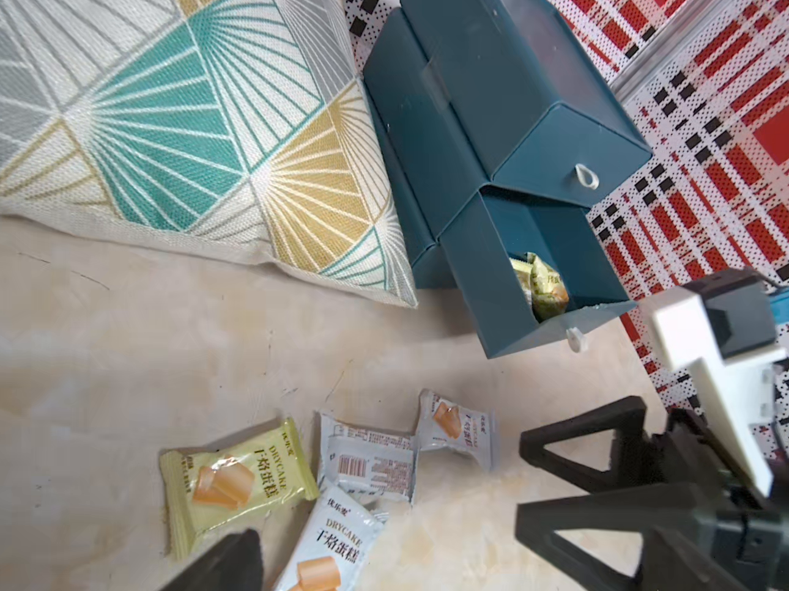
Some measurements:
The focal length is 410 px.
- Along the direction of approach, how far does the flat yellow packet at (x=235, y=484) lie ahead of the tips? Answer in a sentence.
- The approach depth from the fingertips to the flat yellow packet at (x=235, y=484) is about 0.114 m.
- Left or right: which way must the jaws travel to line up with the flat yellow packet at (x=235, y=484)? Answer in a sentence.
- The lateral correction needed for the flat yellow packet at (x=235, y=484) is to the left.
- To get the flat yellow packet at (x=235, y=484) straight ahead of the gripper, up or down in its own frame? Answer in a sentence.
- To aim directly at the flat yellow packet at (x=235, y=484), the end effector must shift, in its own frame, down.
